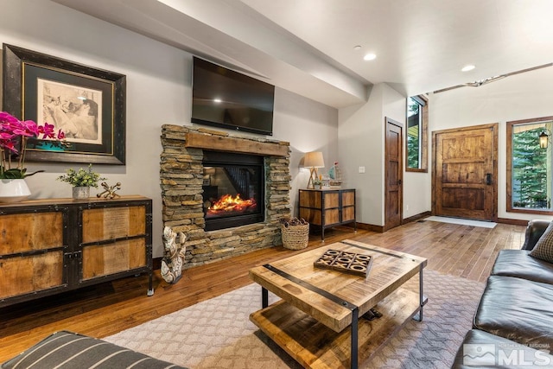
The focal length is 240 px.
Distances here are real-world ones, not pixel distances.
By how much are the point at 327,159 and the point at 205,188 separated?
2628 mm

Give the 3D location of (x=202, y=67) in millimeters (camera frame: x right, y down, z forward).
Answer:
(-883, -1395, 2828)

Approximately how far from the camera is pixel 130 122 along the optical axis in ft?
8.04

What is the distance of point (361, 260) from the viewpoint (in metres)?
1.63

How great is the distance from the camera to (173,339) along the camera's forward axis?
1523 mm

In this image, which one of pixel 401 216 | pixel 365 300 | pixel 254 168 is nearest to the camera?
pixel 365 300

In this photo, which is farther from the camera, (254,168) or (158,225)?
(254,168)

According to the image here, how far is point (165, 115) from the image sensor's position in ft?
8.80

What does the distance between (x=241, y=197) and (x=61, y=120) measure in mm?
2108

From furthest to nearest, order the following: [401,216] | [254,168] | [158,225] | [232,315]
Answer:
[401,216] > [254,168] > [158,225] > [232,315]

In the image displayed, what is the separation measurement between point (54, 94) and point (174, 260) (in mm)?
1809

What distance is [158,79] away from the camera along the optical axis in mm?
2633

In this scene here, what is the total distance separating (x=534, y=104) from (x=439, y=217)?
2.96 meters

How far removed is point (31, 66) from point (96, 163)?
34.8 inches

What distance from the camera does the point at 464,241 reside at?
12.4 feet

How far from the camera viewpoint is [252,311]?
6.05 ft

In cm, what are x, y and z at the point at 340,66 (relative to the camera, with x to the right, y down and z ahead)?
(102, -186, 374)

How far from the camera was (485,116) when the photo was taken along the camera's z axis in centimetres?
546

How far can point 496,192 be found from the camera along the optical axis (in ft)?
17.6

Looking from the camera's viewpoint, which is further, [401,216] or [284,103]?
[401,216]

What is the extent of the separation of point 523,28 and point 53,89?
4.79 m

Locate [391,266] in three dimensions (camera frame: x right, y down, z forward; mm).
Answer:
(775, 552, 1590)

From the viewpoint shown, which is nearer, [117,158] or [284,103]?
[117,158]
